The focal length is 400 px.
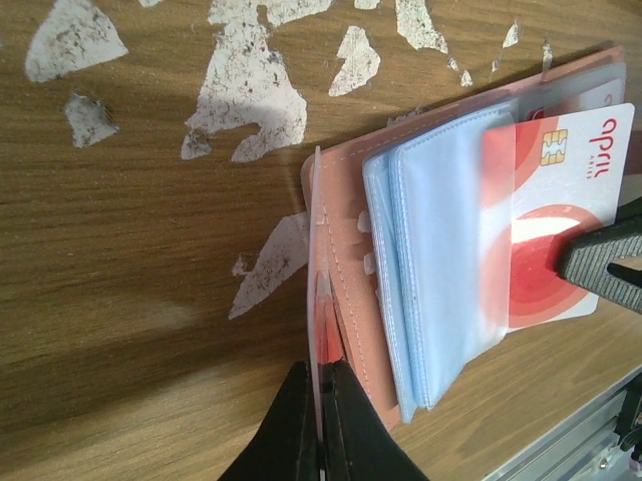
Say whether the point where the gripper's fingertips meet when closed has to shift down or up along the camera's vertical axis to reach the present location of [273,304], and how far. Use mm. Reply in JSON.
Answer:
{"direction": "up", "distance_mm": 18}

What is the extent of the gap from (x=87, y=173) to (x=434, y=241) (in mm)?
91

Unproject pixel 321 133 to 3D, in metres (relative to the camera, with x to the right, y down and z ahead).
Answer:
(0.000, -0.029, 0.102)

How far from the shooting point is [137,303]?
0.290 feet

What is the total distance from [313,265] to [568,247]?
0.103 meters

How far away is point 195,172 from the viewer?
0.087 meters

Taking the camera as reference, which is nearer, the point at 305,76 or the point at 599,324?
the point at 305,76

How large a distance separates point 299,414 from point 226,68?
71 mm

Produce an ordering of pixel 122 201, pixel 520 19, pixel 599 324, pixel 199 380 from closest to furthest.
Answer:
pixel 122 201
pixel 199 380
pixel 520 19
pixel 599 324

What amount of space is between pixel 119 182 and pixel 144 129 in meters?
0.012

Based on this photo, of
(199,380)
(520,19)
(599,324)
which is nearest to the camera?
(199,380)

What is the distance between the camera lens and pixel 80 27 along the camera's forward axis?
6.9cm

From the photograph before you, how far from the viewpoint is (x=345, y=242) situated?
0.113 m

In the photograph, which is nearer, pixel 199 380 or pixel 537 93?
pixel 199 380

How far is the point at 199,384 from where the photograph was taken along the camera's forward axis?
10.3cm

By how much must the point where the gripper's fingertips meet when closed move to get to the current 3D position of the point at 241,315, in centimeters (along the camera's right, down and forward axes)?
(-2.1, -1.6, 0.9)

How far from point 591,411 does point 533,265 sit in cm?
22.2

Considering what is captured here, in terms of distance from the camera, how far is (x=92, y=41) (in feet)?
0.233

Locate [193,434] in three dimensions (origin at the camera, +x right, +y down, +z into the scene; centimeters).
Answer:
(-3.4, 5.2, 10.6)

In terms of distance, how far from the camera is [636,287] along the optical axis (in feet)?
0.481

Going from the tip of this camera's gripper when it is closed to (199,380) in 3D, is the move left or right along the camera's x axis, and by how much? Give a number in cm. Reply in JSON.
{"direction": "left", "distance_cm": 3.2}

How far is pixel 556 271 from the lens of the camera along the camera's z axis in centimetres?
15.3

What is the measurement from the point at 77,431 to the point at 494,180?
0.441ft

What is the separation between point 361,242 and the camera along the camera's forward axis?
116 mm

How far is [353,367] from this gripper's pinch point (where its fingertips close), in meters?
0.035

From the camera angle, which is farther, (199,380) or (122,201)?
(199,380)

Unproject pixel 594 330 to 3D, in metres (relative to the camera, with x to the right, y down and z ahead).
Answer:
(0.174, 0.054, 0.247)
